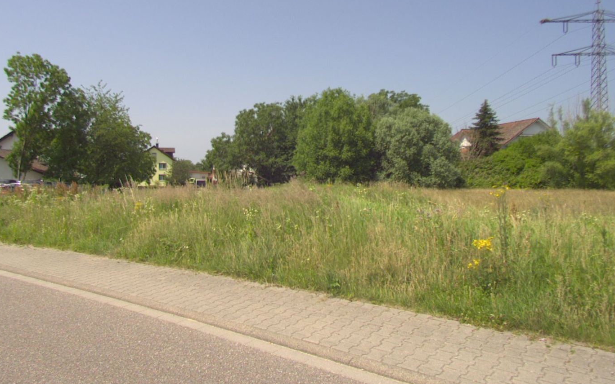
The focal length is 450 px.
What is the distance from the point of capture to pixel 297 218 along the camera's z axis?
746cm

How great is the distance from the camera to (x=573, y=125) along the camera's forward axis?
1965 inches

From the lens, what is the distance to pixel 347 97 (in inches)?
2087

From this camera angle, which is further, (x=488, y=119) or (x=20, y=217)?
(x=488, y=119)

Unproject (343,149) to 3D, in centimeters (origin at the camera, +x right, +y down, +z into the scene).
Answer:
(345, -404, 4468)

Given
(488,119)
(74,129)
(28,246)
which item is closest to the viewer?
(28,246)

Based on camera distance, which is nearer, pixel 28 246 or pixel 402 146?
pixel 28 246

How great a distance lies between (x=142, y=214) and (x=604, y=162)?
2089 inches

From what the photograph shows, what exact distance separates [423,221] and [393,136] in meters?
40.4

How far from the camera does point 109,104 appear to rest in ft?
177

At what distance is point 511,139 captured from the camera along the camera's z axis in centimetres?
7379

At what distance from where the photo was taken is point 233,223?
7.80 metres

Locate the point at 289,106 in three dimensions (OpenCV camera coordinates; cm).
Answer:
(-219, -1014, 5429)

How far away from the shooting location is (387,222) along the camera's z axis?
7332mm

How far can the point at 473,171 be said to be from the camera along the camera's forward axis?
57.9 metres

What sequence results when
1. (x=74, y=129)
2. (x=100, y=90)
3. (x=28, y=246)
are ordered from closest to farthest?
(x=28, y=246) → (x=74, y=129) → (x=100, y=90)

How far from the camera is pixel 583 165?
5233 centimetres

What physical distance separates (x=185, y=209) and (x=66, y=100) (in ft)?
181

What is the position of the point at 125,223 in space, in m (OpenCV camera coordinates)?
(-3.50, 0.60, 8.34)

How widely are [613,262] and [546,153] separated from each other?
179ft

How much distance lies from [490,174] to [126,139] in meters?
44.9

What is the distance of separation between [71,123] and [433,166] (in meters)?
41.2
